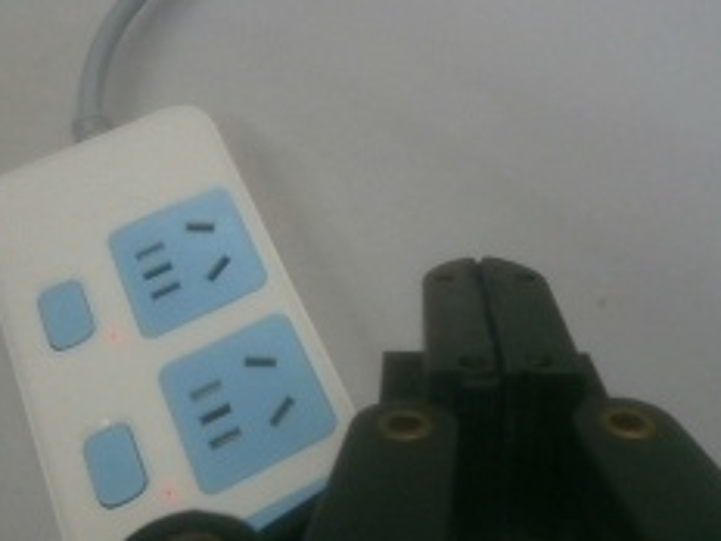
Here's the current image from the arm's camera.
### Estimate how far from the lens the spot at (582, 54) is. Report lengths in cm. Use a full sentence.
The z-distance from the camera to the spot at (582, 54) is 23.0 centimeters.

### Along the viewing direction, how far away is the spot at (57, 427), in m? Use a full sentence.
Along the camera's viewing axis, the spot at (57, 427) is 0.164 meters out.

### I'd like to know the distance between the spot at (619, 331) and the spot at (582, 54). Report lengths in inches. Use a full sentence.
The actual distance between the spot at (619, 331) and the spot at (582, 54) is close to 4.0 inches.

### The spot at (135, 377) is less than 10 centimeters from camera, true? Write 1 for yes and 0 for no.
0

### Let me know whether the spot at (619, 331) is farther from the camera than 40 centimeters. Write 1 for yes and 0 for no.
0

